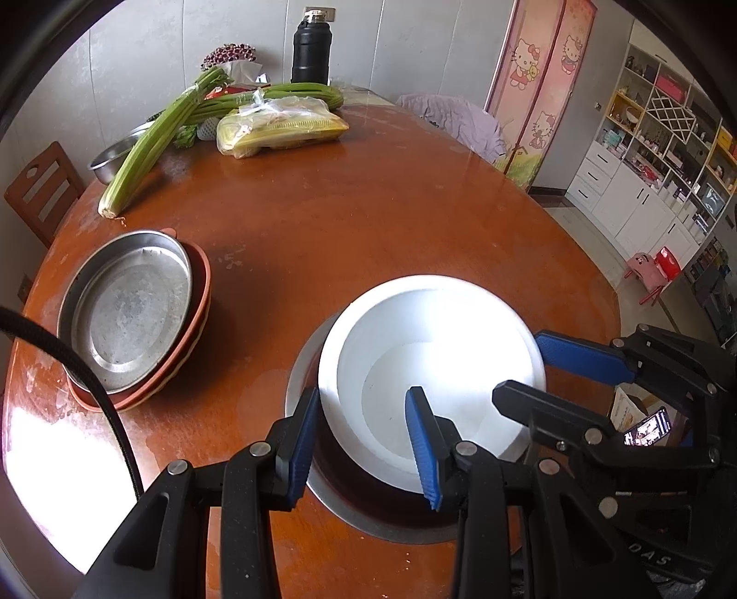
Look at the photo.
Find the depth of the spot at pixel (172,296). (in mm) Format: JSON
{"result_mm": 177}
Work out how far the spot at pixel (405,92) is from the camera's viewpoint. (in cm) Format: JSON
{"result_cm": 100.7}
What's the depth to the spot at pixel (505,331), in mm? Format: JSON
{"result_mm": 129}
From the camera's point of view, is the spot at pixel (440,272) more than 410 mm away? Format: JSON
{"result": false}
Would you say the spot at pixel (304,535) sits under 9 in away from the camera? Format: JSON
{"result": true}
